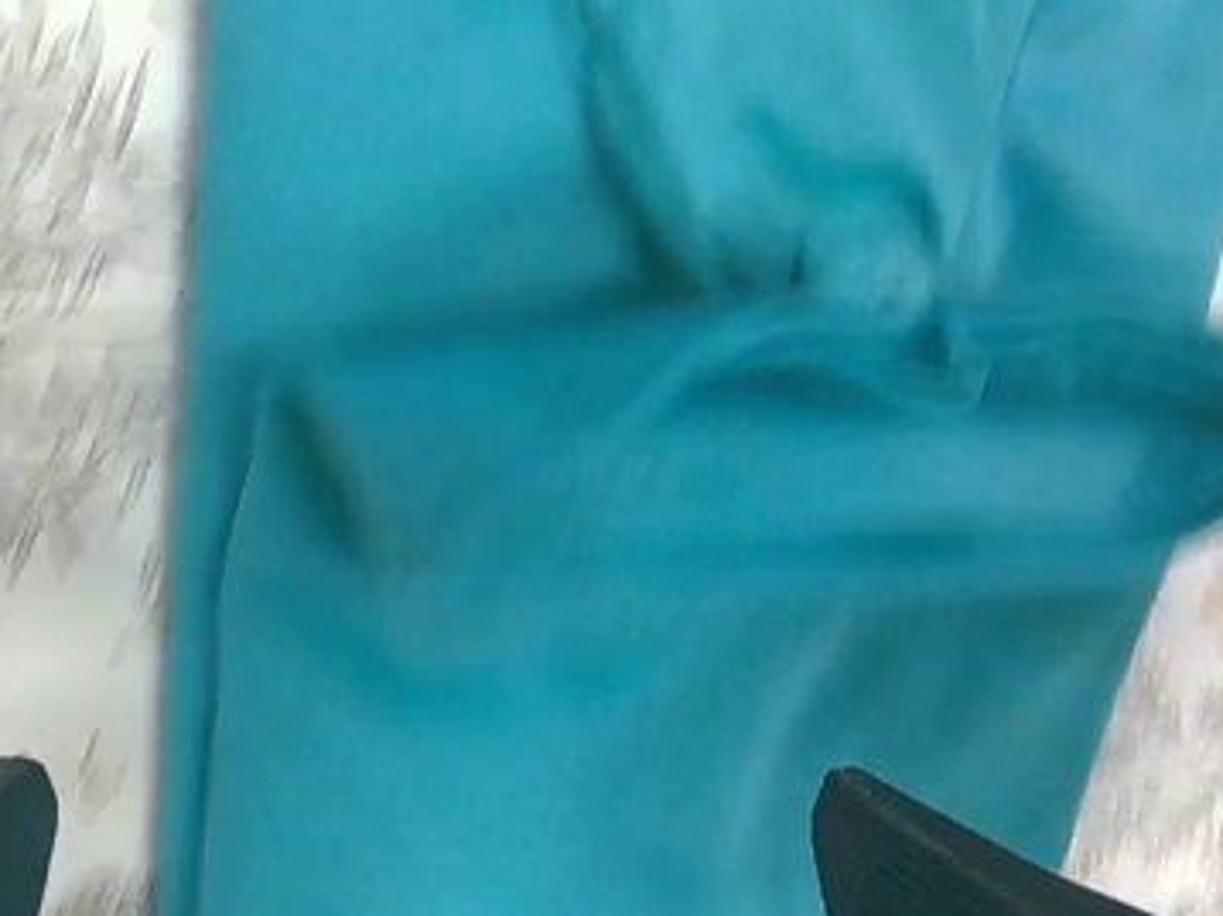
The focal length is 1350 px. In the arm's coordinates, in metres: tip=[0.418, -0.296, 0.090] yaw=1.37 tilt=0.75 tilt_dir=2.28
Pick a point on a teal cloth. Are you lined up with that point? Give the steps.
Teal cloth: pixel (715, 398)
Where the gripper would land, going straight down: (224, 642)
Gap right in the picture ≈ 0.065 m
Gap up in the picture ≈ 0.035 m
Picture right, in the arm's axes = (cos(yaw), sin(yaw)) = (cos(1.37), sin(1.37)) = (0.199, 0.980)
Picture up, in the arm's axes = (-sin(yaw), cos(yaw)) = (-0.980, 0.199)
Move = gap right × picture right + gap up × picture up = 0.065 × (0.199, 0.980) + 0.035 × (-0.980, 0.199) = (-0.021, 0.071) m
Goal = tip + move = (0.418, -0.296) + (-0.021, 0.071) = (0.397, -0.225) m
Distance to move = √((-0.021)² + 0.071²) = 0.074 m
Lined up (within 0.02 m)? 0.074 ≥ 0.02, so no
